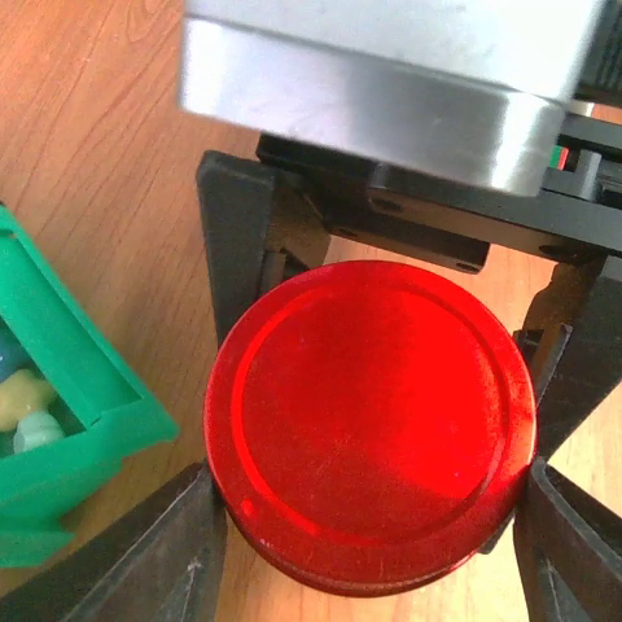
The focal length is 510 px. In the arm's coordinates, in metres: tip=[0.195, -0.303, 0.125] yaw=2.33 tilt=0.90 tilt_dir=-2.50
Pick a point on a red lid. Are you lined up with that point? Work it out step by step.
Red lid: at (371, 402)
Spot straight below the gripper: (372, 496)
Error right in the picture ≈ -0.002 m
Error up in the picture ≈ 0.014 m
Picture right, in the arm's axes = (cos(yaw), sin(yaw)) = (cos(2.33), sin(2.33)) = (-0.688, 0.725)
Picture up, in the arm's axes = (-sin(yaw), cos(yaw)) = (-0.725, -0.688)
Move = error right × picture right + error up × picture up = -0.002 × (-0.688, 0.725) + 0.014 × (-0.725, -0.688) = (-0.009, -0.011) m
Target = tip + move = (0.195, -0.303) + (-0.009, -0.011) = (0.186, -0.314) m
Distance to move = √((-0.009)² + (-0.011)²) = 0.014 m
Lined up (within 0.02 m)? 0.014 < 0.02, so yes
